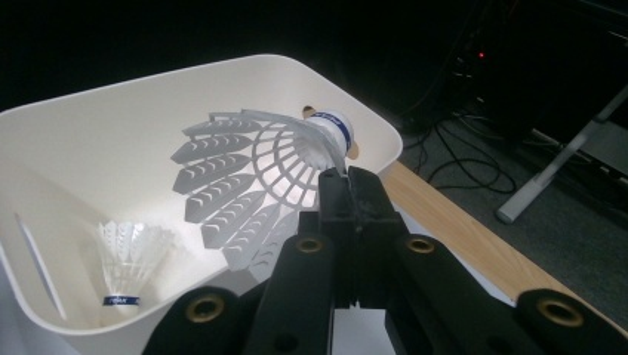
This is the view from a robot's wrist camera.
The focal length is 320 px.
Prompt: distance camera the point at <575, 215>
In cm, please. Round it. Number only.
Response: 143

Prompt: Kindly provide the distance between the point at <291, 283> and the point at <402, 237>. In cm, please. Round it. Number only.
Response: 3

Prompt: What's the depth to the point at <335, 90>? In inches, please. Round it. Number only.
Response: 12

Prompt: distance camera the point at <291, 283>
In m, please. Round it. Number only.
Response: 0.06

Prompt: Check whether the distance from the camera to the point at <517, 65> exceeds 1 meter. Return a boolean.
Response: True

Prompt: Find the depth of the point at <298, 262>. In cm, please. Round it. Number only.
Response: 7

